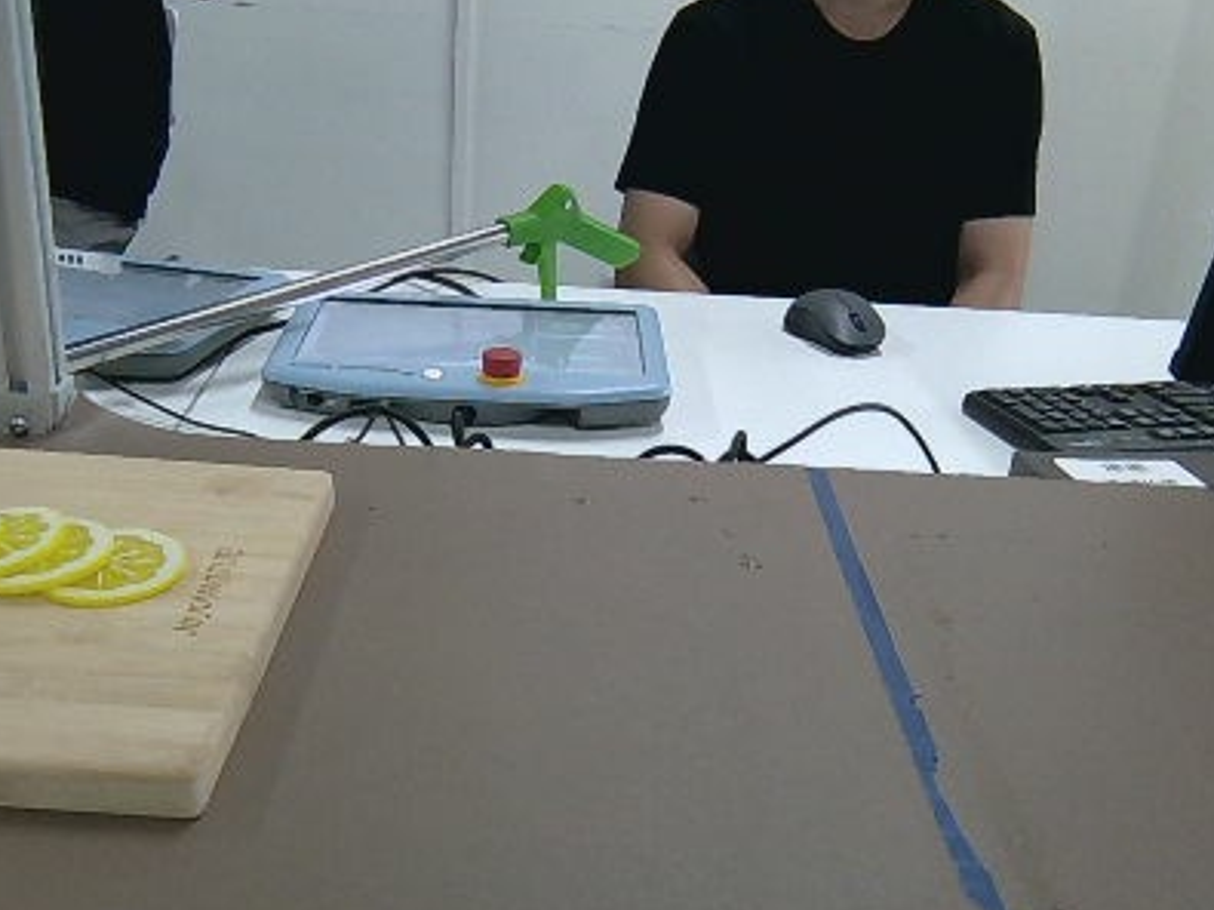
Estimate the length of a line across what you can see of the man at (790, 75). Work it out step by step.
Physical size ≈ 43.9 cm
Opposite edges: (653, 68), (1039, 90)
Apparent size = √((1039 − 653)² + (90 − 68)²) = 387 px
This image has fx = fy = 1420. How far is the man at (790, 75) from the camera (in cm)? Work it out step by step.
Distance from the camera = focal length × physical size ÷ apparent size = 1420 × 43.9 ÷ 387 = 161.1 cm
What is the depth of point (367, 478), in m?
0.670
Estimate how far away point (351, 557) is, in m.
0.599
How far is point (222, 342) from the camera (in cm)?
109.3
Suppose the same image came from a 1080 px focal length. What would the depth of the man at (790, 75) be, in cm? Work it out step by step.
Distance from the camera = focal length × physical size ÷ apparent size = 1080 × 43.9 ÷ 387 = 122.5 cm
